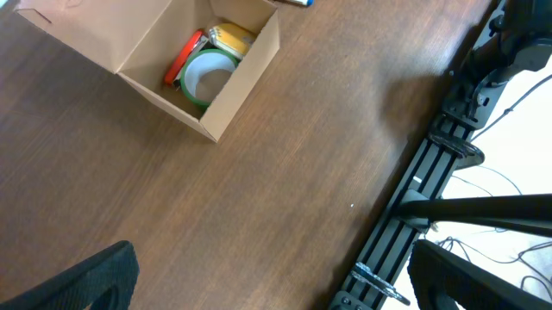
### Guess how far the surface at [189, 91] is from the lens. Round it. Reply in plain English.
41 cm from the camera.

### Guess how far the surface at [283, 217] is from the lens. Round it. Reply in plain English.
42 cm from the camera.

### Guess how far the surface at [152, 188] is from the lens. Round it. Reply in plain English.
43 cm from the camera.

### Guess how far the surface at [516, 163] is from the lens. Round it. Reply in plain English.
43 cm from the camera.

